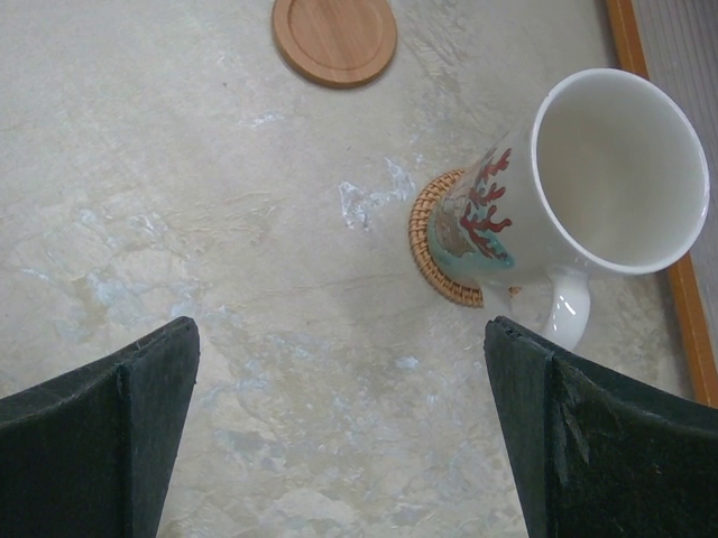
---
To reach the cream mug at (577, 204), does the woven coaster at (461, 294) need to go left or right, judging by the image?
right

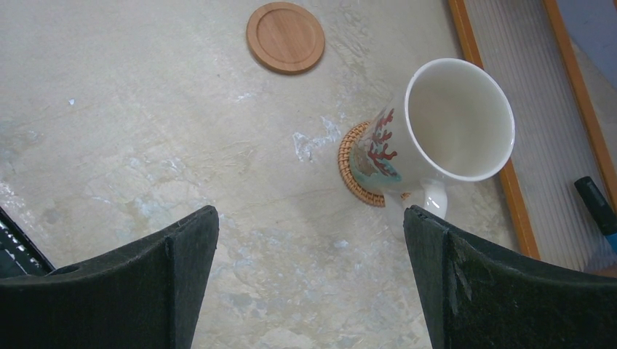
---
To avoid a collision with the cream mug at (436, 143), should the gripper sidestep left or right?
left

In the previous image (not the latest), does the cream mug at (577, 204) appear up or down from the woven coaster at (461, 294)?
up

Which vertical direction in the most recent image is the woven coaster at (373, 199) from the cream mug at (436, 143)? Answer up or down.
down

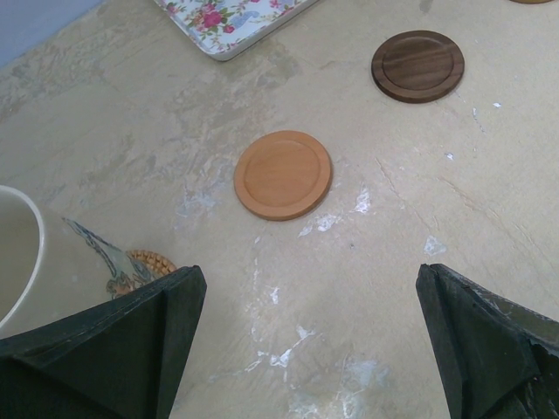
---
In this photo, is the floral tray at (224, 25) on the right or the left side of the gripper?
left

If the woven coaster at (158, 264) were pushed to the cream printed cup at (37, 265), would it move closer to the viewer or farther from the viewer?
closer

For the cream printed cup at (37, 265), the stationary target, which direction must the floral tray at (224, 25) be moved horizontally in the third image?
left

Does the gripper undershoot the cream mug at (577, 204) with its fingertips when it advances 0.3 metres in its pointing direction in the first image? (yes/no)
No.

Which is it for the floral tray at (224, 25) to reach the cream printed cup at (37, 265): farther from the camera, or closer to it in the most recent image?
closer

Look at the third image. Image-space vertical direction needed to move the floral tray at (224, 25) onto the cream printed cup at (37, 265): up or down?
down

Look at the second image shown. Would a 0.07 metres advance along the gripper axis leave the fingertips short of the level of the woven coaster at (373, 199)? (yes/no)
Yes.

